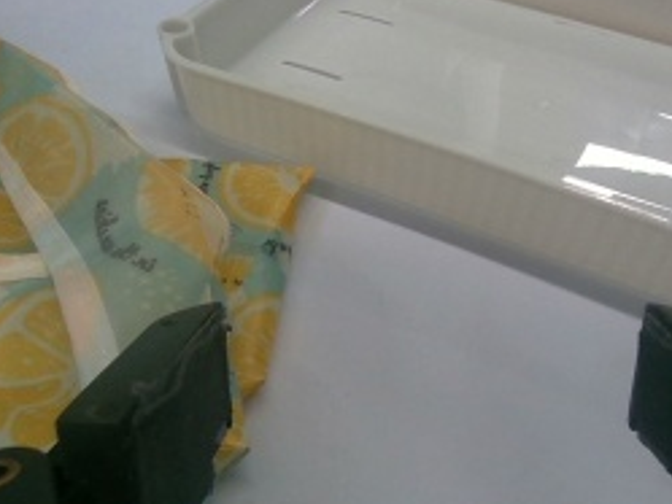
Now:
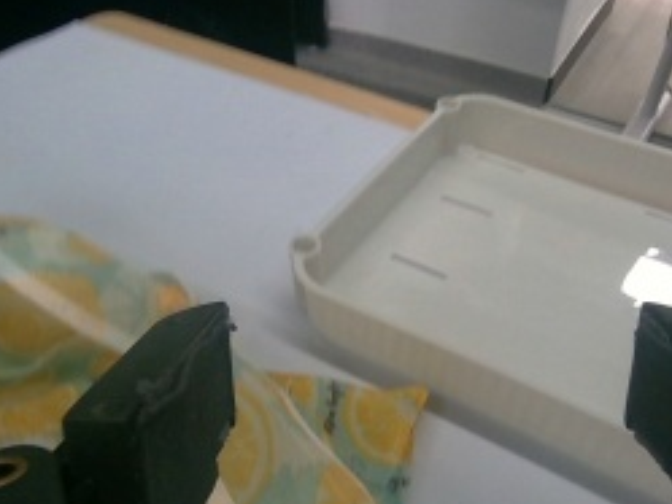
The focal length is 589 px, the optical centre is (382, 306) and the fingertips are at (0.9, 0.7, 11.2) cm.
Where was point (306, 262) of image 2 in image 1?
[177, 43]
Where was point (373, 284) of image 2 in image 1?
[263, 81]
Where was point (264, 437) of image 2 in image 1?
[83, 143]
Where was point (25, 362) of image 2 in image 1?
out of view
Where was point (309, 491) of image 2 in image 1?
[130, 181]
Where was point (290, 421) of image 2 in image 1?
[111, 126]
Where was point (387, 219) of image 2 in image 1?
[278, 29]
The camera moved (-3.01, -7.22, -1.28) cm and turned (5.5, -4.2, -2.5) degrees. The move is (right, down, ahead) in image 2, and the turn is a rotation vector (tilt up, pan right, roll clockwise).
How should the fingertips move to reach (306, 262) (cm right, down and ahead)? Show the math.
Same point in image 1: (177, 43)
Lens distortion: small
With the camera's turn undone = (177, 43) rotated by (-5.5, 4.2, 2.5) degrees = (241, 106)
Disparity in y = 106 - 262 = -156 px
Pixels from centre = 106 - 306 = -200 px
Depth = (focal length * move down - pixels from centre * move ahead) / disparity = (589 * (-7.22) - (-200) * (-1.28)) / (-156) = (-4252.58 - 256) / (-156) = -4508.58 / (-156) = 28.9 cm
Right of the camera = (x - centre x) * depth / focal length = (306 - 382) * 28.9 / 589 = -3.7 cm
Down from the camera = (y - centre y) * depth / focal length = (262 - 306) * 28.9 / 589 = -2.2 cm
Offset = (right, down, depth) - fingertips = (-3.7, -2.2, 28.9) - (0.9, 0.7, 11.2) = (-4.6, -2.9, 17.7) cm
Between the fingers? no
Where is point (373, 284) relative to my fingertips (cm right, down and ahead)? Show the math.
Same point in image 1: (263, 81)
Lens distortion: small
With the camera's turn undone = (263, 81) rotated by (-5.5, 4.2, 2.5) degrees = (319, 142)
Disparity in y = 142 - 284 = -142 px
Pixels from centre = 142 - 306 = -164 px
Depth = (focal length * move down - pixels from centre * move ahead) / disparity = (589 * (-7.22) - (-164) * (-1.28)) / (-142) = (-4252.58 - 209.92) / (-142) = -4462.5 / (-142) = 31.4 cm
Right of the camera = (x - centre x) * depth / focal length = (373 - 382) * 31.4 / 589 = -0.5 cm
Down from the camera = (y - centre y) * depth / focal length = (284 - 306) * 31.4 / 589 = -1.2 cm
Offset = (right, down, depth) - fingertips = (-0.5, -1.2, 31.4) - (0.9, 0.7, 11.2) = (-1.4, -1.9, 20.2) cm
Between the fingers? no
